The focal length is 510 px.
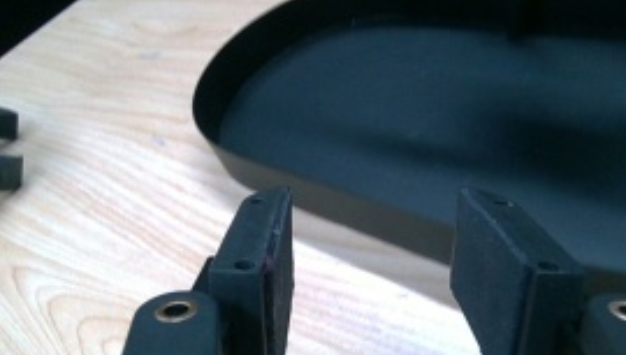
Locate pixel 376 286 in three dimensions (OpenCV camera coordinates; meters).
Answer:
(0.025, 0.042, 0.192)

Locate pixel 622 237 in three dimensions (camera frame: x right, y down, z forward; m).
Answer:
(0.107, 0.021, 0.168)

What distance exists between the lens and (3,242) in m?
0.302

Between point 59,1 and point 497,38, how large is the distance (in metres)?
0.885

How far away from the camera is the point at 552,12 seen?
0.822 ft

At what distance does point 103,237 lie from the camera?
27.2 cm

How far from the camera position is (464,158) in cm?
21.9

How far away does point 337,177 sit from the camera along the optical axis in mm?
238

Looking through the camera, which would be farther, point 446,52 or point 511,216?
point 446,52

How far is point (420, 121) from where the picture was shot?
0.245m

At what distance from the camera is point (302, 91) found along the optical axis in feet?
0.979

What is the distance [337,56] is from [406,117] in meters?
0.081

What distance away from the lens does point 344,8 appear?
325mm

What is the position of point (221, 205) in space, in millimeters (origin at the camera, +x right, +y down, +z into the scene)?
(-46, 14, 257)

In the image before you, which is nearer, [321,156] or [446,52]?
[321,156]

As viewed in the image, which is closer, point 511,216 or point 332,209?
point 511,216

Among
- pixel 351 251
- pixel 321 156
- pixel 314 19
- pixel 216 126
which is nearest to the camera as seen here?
pixel 351 251

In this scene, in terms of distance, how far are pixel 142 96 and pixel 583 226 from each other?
0.304 meters

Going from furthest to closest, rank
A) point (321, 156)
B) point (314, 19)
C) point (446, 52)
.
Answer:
point (314, 19) → point (446, 52) → point (321, 156)

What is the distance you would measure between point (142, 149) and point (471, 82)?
0.200 meters

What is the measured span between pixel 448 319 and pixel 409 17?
0.200 metres

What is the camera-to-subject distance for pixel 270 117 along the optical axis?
0.291 m

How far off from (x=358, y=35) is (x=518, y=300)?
0.880 ft
